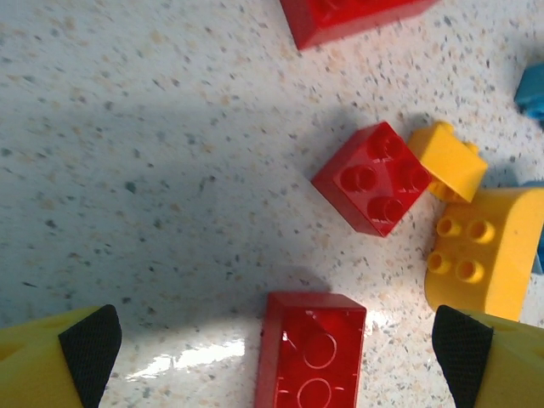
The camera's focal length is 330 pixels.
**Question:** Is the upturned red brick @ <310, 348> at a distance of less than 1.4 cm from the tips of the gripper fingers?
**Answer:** no

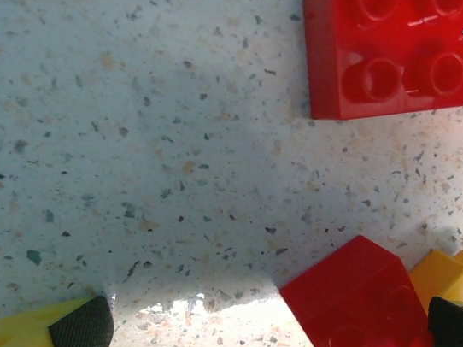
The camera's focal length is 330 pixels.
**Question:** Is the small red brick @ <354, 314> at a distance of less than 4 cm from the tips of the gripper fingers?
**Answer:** yes

